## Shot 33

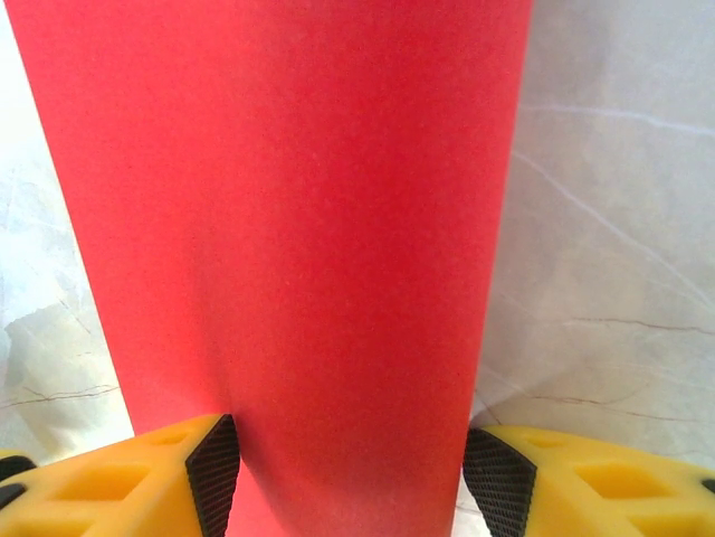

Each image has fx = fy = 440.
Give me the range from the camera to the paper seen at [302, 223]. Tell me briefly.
Its depth is about 7.1cm.
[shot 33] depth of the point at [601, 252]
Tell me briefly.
That's 6.5cm.
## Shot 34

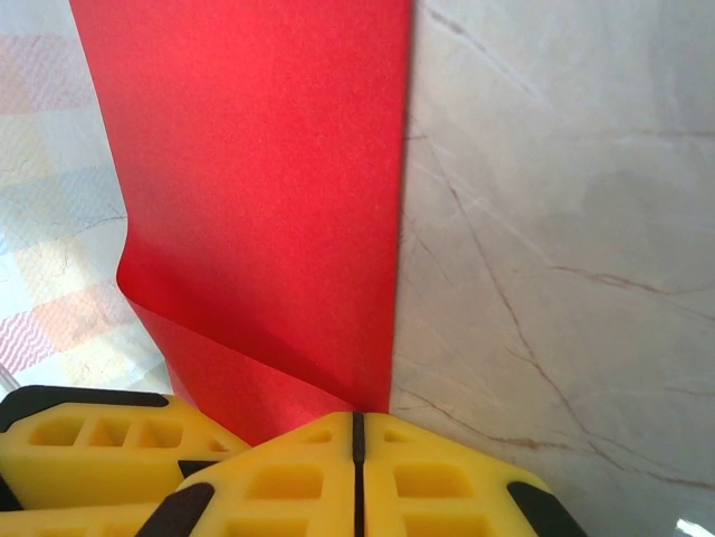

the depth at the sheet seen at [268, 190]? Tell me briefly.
The sheet seen at [268, 190] sits about 8.3cm away.
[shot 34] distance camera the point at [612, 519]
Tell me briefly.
Somewhere near 6.4cm.
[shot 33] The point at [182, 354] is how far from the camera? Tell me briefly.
That's 9.3cm.
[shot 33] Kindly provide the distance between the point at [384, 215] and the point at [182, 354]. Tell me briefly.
My estimate is 5.5cm.
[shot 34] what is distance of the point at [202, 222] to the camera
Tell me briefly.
10.2cm from the camera.
